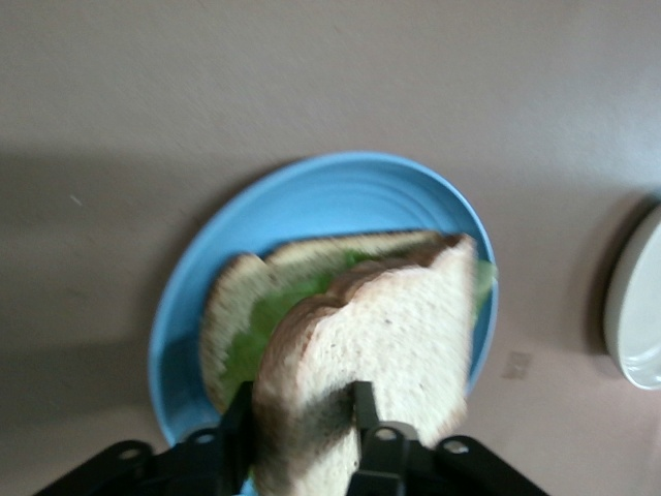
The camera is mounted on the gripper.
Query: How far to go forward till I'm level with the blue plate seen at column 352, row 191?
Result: approximately 5.4 centimetres
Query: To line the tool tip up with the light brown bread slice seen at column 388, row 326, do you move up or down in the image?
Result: up
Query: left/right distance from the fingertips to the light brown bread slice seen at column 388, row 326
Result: 3.3 centimetres right
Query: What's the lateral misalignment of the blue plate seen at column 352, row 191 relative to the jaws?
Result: 2.0 centimetres right
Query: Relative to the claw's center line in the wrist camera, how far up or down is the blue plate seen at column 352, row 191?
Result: 9.0 centimetres up
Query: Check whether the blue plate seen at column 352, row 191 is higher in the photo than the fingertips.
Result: yes
